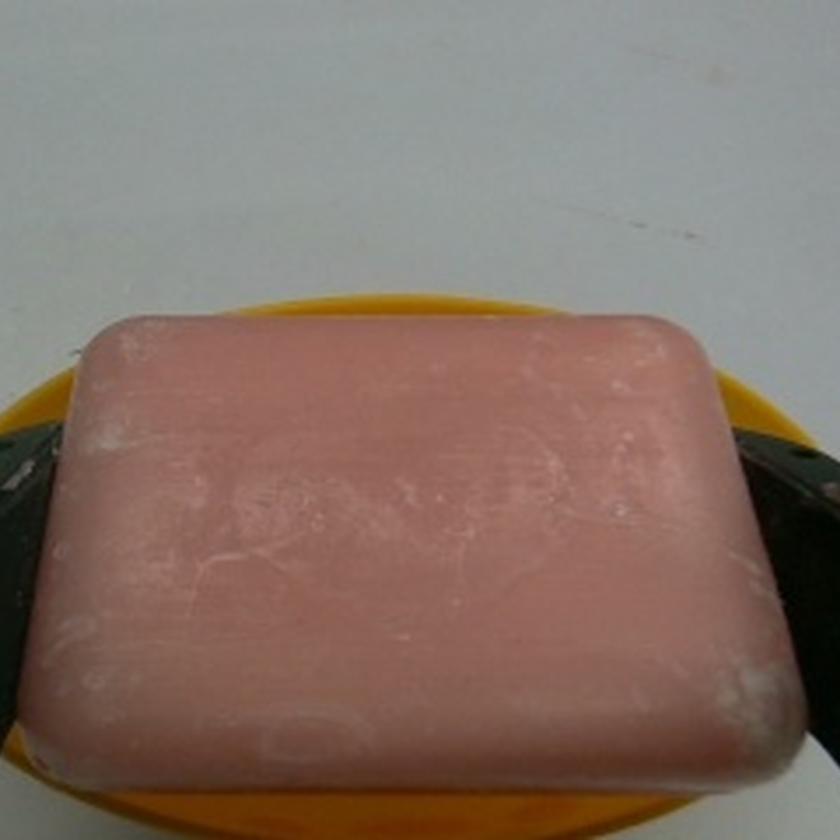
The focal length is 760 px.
How long is the pink soap bar at x=407, y=582 in actual size? In m, please. Digits only.
0.072
The pink soap bar at x=407, y=582: how wide? In m, please. Digits only.
0.048
